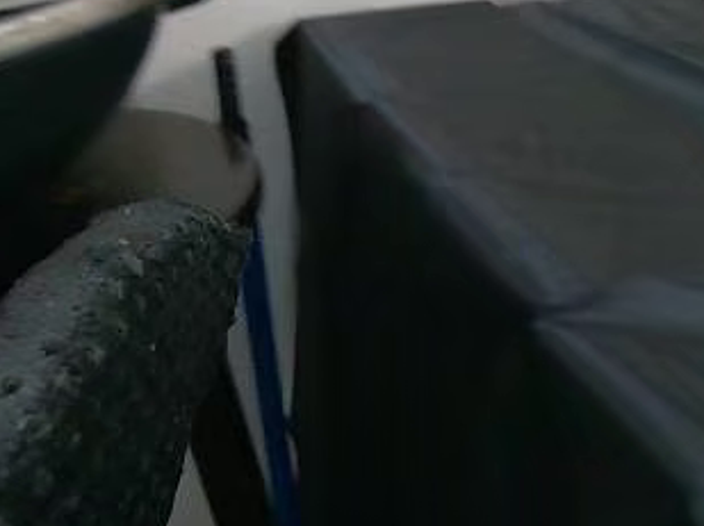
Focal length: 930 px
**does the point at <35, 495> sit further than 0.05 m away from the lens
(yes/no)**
yes

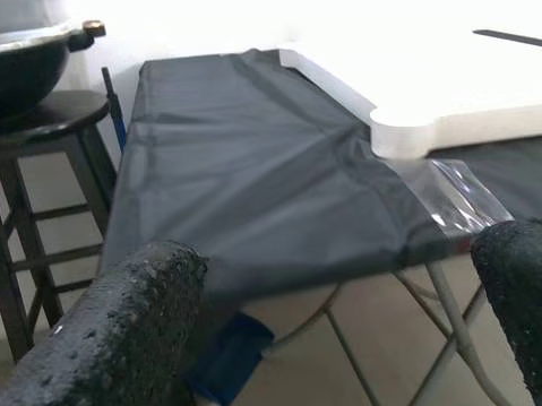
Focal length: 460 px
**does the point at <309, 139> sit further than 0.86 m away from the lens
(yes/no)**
no

